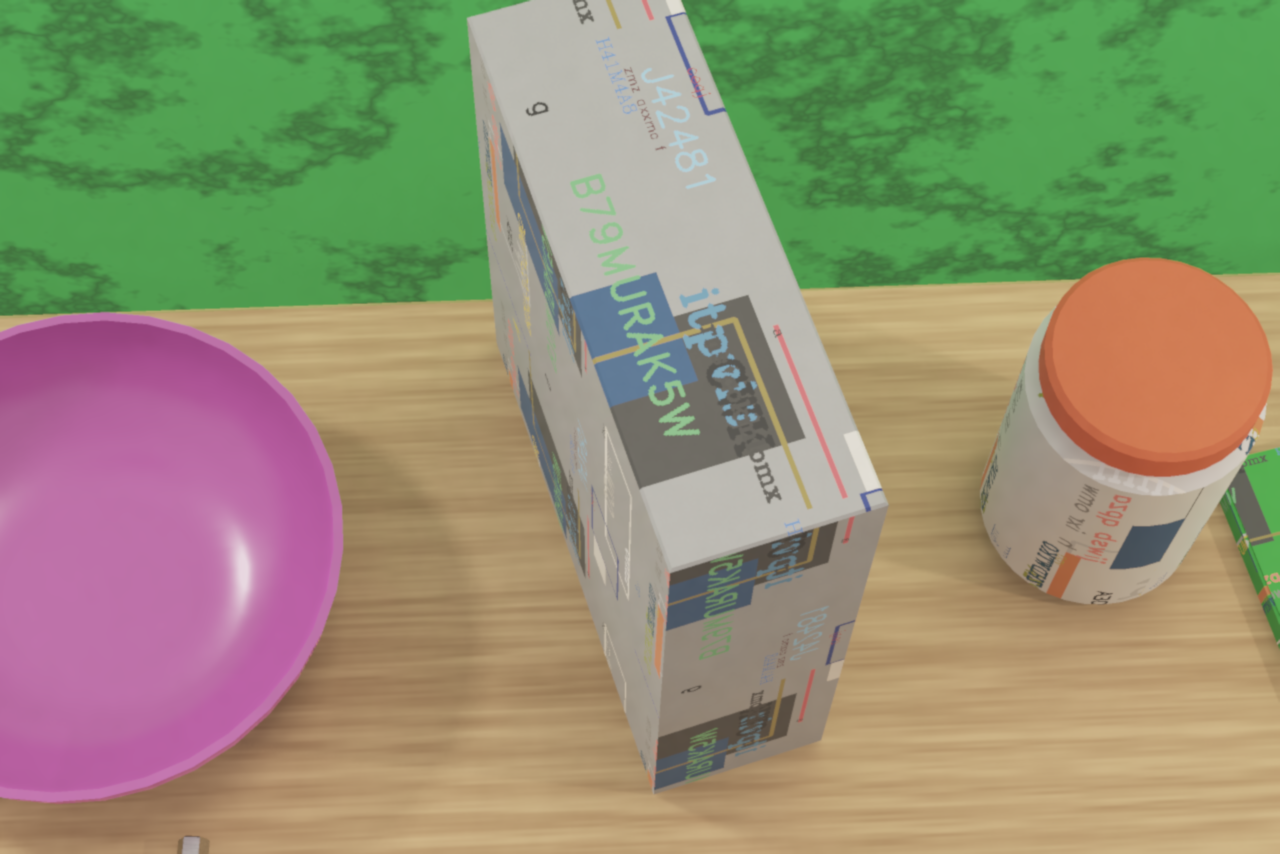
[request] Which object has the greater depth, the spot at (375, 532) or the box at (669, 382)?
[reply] spot at (375, 532)
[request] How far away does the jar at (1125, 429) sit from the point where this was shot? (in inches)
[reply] 26.7
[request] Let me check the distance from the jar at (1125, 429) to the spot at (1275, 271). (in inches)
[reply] 25.8
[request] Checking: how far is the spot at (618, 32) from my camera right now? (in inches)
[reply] 25.1
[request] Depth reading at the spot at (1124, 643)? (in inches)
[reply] 30.5
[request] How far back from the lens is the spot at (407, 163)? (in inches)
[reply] 45.1
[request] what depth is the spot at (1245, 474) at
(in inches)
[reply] 31.1
